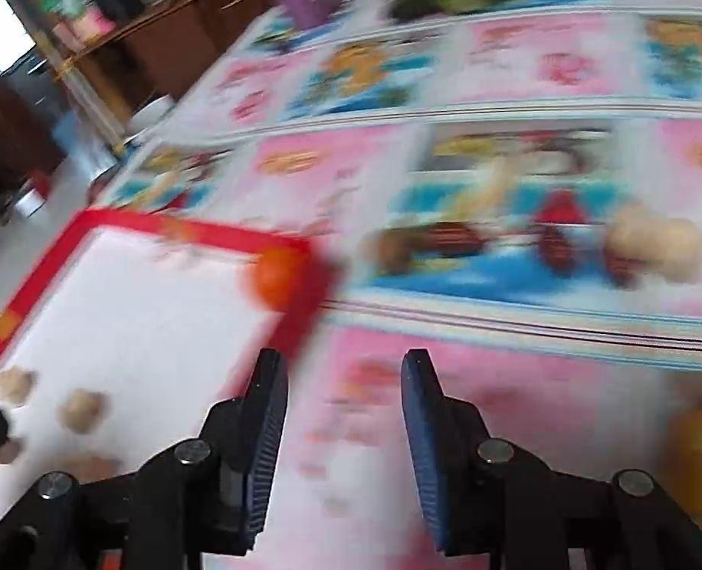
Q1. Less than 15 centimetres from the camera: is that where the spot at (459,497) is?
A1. Yes.

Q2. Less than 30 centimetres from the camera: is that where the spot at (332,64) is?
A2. No.

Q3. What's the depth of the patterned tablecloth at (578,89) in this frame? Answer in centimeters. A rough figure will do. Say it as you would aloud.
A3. Twenty-six centimetres.

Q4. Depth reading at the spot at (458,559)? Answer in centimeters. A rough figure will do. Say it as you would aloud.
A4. Fourteen centimetres.

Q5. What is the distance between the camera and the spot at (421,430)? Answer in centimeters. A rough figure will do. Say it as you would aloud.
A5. Nine centimetres.

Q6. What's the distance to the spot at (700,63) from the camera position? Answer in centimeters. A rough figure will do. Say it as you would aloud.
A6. Twenty-two centimetres.

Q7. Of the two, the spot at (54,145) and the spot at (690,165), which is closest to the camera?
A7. The spot at (690,165).

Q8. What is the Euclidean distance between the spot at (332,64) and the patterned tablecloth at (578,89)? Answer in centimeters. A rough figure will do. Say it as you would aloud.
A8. Twenty-four centimetres.

